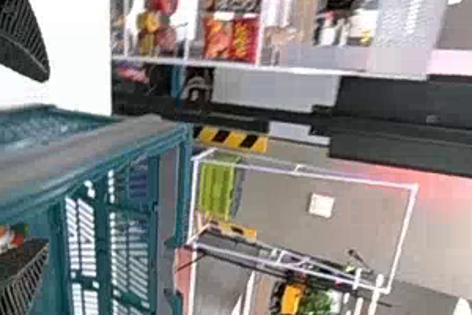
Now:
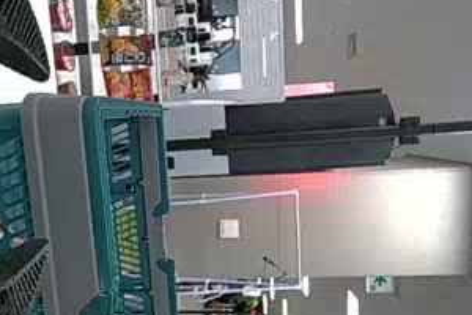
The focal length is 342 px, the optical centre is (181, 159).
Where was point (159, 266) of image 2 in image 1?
[166, 297]
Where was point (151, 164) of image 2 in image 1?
[169, 193]
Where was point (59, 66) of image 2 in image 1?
[157, 9]
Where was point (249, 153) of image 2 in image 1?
[359, 140]
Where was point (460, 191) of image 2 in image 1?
out of view
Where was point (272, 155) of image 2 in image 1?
[387, 147]
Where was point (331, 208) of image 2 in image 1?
[458, 216]
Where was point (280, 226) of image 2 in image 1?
[383, 219]
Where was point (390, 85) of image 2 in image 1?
out of view
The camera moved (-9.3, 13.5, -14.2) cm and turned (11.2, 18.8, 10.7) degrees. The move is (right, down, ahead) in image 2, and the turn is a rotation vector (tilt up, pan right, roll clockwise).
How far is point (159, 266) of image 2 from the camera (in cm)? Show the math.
In image 1: (166, 297)
Lens distortion: small
Without the rotation = (166, 297) rotated by (-11.2, -18.8, -10.7) degrees = (78, 407)
Disparity in y = 407 - 266 = 141 px
Pixels from centre = 407 - 159 = 248 px
Depth = (focal length * move down - pixels from centre * move ahead) / disparity = (342 * 13.5 - 248 * (-14.2)) / 141 = (4617 - (-3521.6)) / 141 = 8138.6 / 141 = 57.7 cm
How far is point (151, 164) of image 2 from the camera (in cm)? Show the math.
In image 1: (169, 193)
Lens distortion: small
Without the rotation = (169, 193) rotated by (-11.2, -18.8, -10.7) degrees = (63, 281)
Disparity in y = 281 - 164 = 117 px
Pixels from centre = 281 - 159 = 122 px
Depth = (focal length * move down - pixels from centre * move ahead) / disparity = (342 * 13.5 - 122 * (-14.2)) / 117 = (4617 - (-1732.4)) / 117 = 6349.4 / 117 = 54.3 cm
